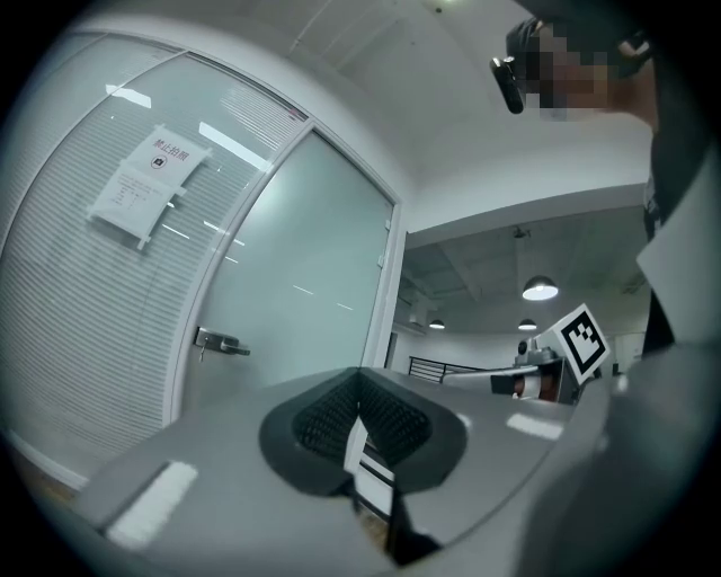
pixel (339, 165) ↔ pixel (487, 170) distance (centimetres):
119.2
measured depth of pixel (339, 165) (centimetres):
97.6
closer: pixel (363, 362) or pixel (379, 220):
pixel (363, 362)
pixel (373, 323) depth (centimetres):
104.1
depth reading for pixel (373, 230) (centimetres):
114.2
